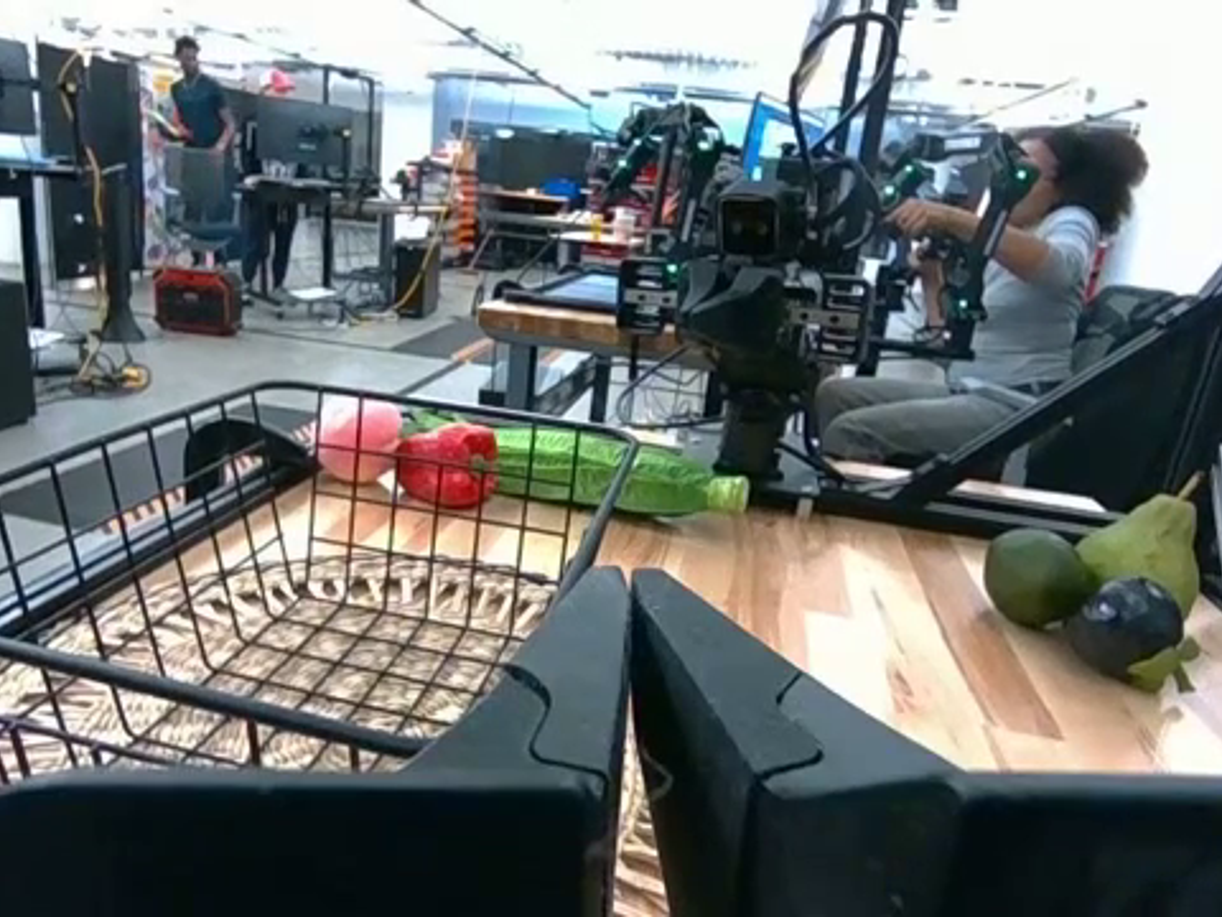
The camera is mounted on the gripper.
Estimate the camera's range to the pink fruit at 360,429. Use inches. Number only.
26.3
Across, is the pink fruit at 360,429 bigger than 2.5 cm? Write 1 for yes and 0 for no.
1
